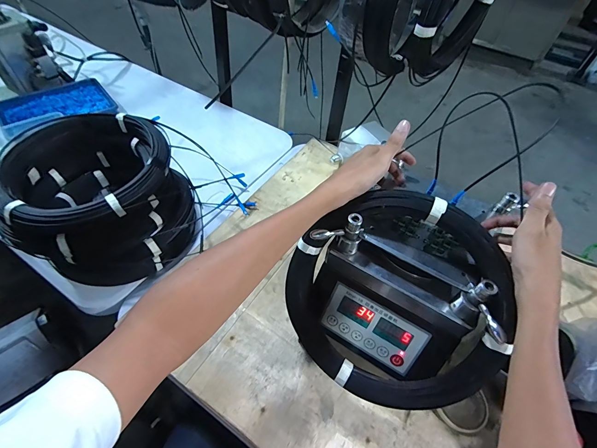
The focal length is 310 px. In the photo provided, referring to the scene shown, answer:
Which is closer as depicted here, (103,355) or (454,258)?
(103,355)

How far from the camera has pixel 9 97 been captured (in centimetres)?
109.7

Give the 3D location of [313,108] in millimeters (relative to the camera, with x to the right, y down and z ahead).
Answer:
(79, -593, 1592)

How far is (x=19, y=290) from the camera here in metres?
1.54

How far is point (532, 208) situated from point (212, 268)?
370 mm

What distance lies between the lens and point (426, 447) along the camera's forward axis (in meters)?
0.51

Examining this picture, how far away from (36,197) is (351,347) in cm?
73.5

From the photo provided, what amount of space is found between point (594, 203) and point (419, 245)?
2313 millimetres

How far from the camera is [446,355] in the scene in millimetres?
437

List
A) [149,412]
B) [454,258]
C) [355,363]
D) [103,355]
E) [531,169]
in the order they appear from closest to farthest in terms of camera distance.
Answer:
1. [103,355]
2. [454,258]
3. [355,363]
4. [149,412]
5. [531,169]

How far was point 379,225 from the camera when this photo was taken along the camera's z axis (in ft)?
1.47

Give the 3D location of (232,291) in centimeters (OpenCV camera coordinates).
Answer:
(-7.0, 7.2, 33.0)

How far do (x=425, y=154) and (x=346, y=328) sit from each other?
190.1cm

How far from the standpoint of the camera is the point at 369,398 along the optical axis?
0.43 meters

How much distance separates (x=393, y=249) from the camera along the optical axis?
42.4 cm

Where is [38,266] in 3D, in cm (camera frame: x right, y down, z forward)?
(-48.7, 8.0, 58.2)

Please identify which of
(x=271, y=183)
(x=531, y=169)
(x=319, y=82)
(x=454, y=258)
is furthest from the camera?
(x=531, y=169)

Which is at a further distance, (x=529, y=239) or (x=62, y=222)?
(x=62, y=222)

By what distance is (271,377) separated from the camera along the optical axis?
55.9 cm

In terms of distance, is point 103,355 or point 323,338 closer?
point 103,355

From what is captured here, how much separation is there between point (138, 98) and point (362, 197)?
3.647ft

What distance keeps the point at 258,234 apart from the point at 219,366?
0.34 metres

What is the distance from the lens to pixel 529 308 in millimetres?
323
